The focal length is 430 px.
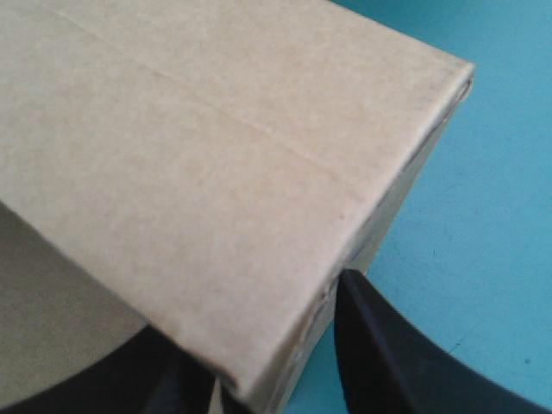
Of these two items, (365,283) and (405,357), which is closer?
(405,357)

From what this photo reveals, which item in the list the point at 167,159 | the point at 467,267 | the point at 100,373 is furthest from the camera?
the point at 467,267

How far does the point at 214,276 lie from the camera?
0.282 ft

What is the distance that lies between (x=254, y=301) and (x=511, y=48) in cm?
29.6

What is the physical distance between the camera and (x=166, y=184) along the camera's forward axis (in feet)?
0.317

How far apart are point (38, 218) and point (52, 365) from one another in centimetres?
22.8

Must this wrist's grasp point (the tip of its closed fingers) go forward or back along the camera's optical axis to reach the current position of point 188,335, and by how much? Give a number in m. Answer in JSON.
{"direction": "back", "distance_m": 0.042}

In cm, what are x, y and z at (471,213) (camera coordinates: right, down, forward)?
(12.3, 1.7, 27.0)

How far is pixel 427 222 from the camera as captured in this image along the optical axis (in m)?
0.272

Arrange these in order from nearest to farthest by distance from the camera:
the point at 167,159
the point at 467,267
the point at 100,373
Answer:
1. the point at 100,373
2. the point at 167,159
3. the point at 467,267

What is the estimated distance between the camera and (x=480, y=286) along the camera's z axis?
25.6cm

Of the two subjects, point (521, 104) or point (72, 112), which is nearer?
point (72, 112)

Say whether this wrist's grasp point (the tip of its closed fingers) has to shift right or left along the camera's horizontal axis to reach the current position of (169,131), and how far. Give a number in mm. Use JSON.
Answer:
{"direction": "left", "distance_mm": 27}

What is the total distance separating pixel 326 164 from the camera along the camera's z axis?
0.298 ft

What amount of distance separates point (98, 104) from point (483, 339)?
24.2cm

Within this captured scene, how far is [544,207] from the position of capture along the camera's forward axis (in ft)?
0.868

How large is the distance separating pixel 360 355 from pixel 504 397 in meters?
0.033

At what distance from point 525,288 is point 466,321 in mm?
40

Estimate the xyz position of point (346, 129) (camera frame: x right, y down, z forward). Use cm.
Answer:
(1.6, -1.3, 9.6)

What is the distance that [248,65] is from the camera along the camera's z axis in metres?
0.117

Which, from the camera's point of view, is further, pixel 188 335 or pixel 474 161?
pixel 474 161

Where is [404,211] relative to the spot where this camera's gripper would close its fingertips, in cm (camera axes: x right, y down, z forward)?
(8.2, -1.6, 15.4)

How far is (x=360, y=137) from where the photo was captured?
0.094 metres

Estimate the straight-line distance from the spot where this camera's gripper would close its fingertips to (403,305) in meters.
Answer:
0.162

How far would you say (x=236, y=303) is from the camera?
8.3 cm

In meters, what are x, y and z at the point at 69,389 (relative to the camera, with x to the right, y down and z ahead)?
(-0.031, 0.030, 0.064)
